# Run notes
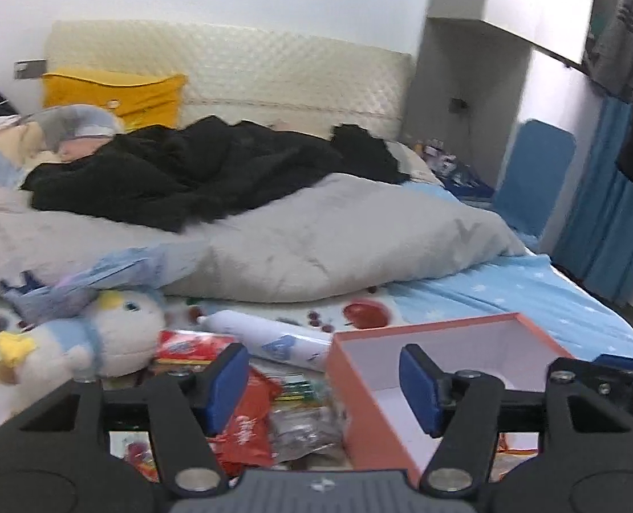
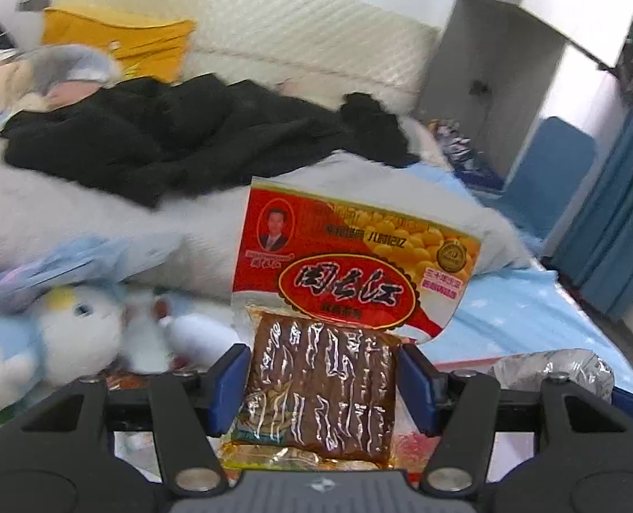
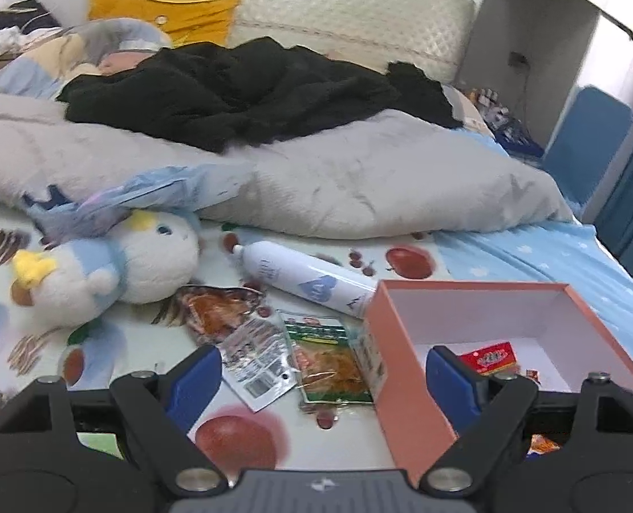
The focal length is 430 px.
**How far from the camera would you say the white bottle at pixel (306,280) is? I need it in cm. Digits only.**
57.9

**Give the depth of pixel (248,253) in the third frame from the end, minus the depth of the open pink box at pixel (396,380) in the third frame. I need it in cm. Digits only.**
32.9

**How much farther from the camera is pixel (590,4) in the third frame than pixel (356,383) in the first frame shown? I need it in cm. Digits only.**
98.3

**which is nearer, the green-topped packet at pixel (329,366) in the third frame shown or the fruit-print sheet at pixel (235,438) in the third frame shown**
fruit-print sheet

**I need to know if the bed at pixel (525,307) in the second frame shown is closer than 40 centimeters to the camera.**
No.

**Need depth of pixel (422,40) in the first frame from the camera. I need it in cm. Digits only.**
202.3

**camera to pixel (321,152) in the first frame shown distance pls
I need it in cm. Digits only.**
109.1

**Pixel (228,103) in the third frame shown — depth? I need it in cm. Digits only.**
81.5

